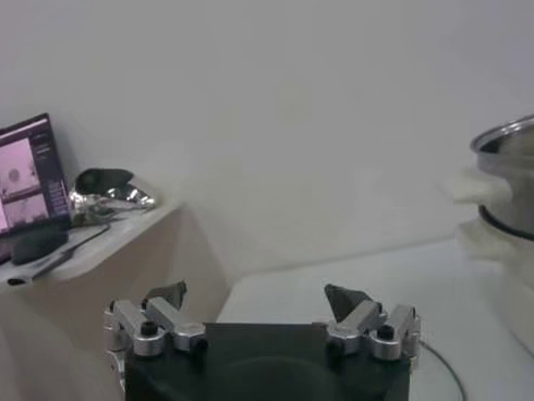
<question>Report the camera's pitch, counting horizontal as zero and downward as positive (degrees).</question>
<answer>12</answer>
